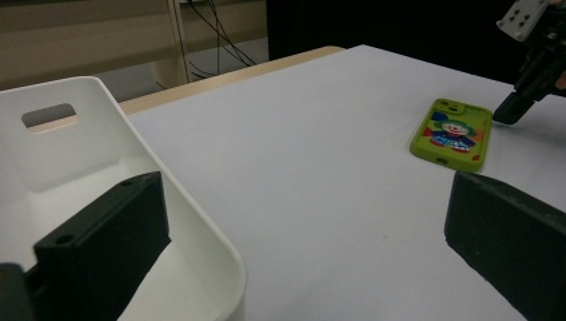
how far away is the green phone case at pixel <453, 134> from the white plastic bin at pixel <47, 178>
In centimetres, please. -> 44.9 cm.
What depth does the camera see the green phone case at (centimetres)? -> 35.3 cm.
